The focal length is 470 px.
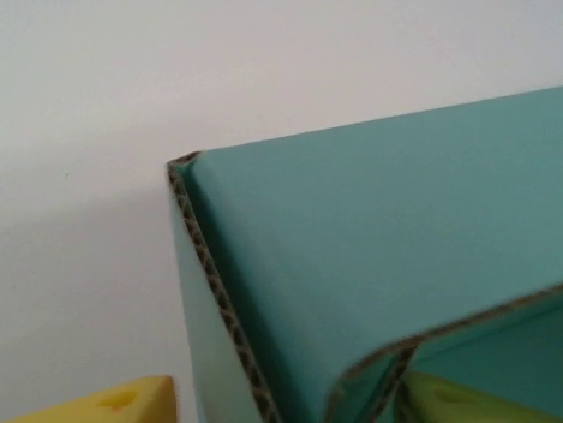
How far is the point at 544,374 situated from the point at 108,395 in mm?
142

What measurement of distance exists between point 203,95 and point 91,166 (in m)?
0.06

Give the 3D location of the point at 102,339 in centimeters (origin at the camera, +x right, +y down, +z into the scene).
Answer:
(-5.6, 4.0, 14.5)

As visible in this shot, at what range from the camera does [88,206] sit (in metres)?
0.17

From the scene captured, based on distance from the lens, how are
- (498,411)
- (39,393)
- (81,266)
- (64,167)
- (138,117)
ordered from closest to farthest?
(498,411)
(39,393)
(81,266)
(64,167)
(138,117)

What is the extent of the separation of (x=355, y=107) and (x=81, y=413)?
0.606 ft

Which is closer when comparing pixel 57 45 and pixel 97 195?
pixel 97 195

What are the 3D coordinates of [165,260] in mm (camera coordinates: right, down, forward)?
(-41, 17, 164)

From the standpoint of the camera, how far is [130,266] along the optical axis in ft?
0.53

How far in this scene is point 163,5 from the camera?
0.25 m

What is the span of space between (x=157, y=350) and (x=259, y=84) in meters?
0.13

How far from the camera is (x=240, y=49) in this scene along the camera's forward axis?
9.41 inches

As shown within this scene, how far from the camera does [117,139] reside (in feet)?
0.63

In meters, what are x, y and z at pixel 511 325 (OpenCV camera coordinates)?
(0.081, 0.040, 0.165)

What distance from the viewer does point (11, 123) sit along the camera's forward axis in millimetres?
191

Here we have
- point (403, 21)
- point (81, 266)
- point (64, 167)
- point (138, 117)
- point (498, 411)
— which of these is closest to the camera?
point (498, 411)

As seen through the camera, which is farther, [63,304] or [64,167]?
[64,167]

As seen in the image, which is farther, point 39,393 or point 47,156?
point 47,156

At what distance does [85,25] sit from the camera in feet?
0.77

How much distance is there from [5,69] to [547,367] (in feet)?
0.81

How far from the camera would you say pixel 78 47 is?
22.3cm

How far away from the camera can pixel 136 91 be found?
211 millimetres

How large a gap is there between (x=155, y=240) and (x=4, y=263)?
5.0cm
